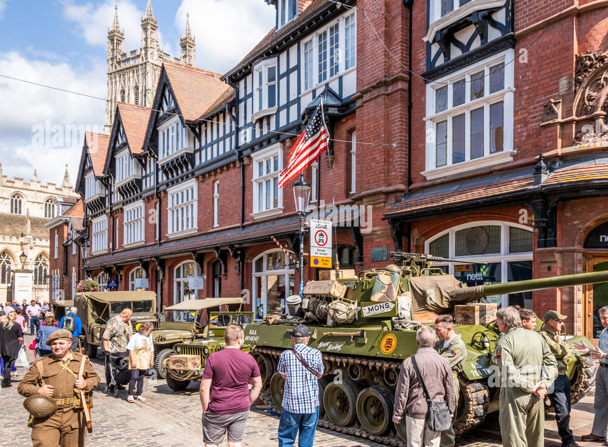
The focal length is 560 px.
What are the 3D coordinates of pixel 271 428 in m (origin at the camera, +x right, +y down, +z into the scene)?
(-0.51, 3.21, 8.65)

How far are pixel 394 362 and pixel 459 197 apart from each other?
20.2ft

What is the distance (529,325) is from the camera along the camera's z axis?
19.8 ft

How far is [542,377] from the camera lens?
18.0 ft

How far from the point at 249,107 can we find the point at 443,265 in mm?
11908

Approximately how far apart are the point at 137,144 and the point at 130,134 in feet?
2.51

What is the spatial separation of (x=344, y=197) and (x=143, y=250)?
18.0 metres

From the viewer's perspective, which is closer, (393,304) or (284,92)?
(393,304)

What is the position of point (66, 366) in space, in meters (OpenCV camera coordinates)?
(-2.33, 1.41, 5.59)

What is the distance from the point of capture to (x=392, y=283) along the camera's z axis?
883 centimetres

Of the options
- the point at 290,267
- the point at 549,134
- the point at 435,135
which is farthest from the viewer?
the point at 290,267

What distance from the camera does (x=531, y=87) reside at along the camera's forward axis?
11.7m

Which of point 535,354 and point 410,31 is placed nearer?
point 535,354

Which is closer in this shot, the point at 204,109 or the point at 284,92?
the point at 284,92

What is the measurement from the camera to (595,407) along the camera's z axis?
737 centimetres

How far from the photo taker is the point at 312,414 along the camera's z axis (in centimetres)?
582

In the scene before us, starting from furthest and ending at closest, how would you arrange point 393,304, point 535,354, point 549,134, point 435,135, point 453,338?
point 435,135, point 549,134, point 393,304, point 453,338, point 535,354

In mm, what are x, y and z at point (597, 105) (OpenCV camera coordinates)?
(5624, -2254, 10421)

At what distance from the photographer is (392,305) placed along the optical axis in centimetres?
835

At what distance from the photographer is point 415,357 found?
5504mm

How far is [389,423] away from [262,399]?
3.39 metres

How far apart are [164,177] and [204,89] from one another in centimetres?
512

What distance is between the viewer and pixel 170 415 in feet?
31.8
